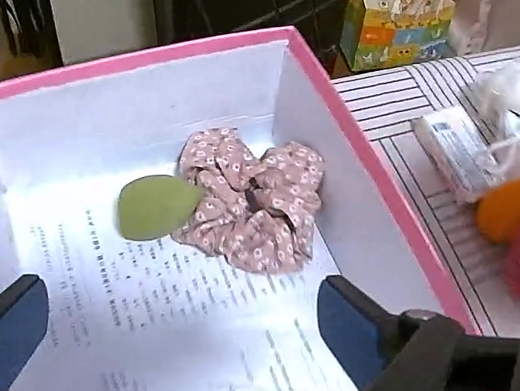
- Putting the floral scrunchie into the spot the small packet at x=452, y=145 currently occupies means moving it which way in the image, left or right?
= right
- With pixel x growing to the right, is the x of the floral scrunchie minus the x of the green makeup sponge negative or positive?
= positive
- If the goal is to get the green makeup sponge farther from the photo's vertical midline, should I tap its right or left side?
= right
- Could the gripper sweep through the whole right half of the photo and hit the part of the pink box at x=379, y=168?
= yes
